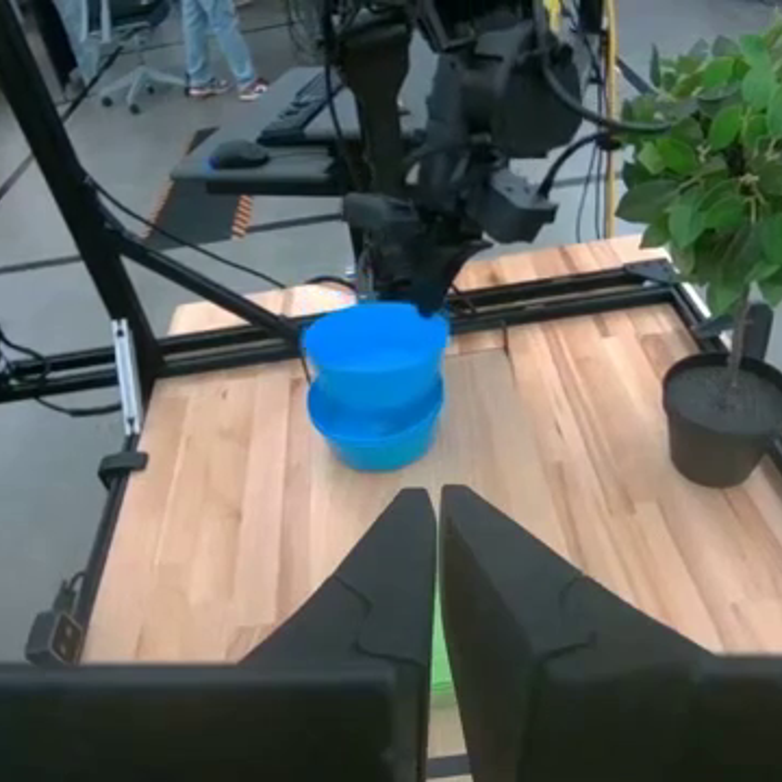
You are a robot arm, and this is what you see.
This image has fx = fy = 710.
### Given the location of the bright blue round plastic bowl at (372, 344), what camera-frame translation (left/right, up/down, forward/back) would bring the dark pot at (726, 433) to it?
Left 12.9 inches, then up 3.2 inches, then back 0.9 inches.

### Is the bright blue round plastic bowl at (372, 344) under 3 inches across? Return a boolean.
False

